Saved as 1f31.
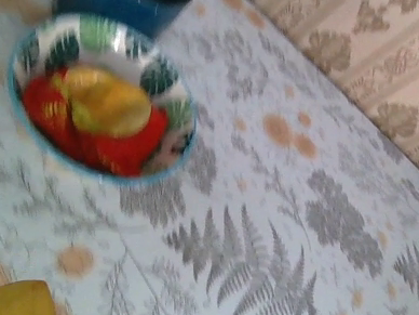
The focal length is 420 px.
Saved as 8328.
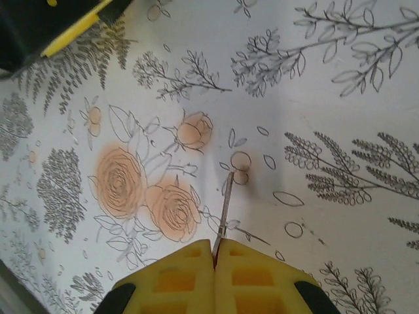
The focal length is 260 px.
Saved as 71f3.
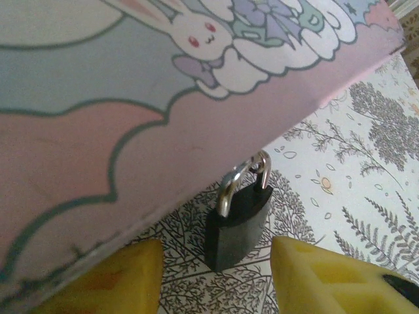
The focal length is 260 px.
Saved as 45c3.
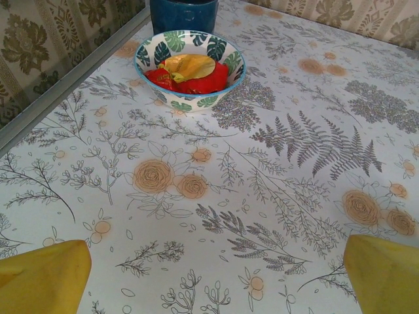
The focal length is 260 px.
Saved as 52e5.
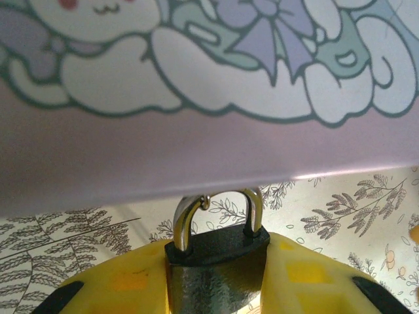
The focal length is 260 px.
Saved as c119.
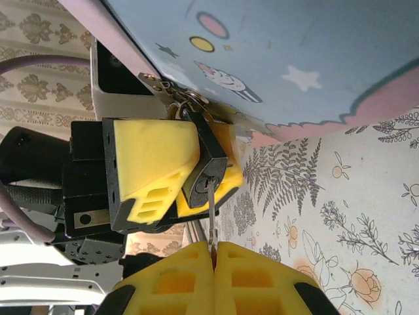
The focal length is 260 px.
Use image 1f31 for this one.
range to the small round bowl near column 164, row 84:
32.1 cm
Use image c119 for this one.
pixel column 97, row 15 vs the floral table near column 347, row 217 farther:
the floral table near column 347, row 217
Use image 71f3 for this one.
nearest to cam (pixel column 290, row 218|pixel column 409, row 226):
pixel column 290, row 218
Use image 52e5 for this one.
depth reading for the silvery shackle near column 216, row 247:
7.2 cm
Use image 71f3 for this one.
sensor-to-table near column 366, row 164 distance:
19.5 cm
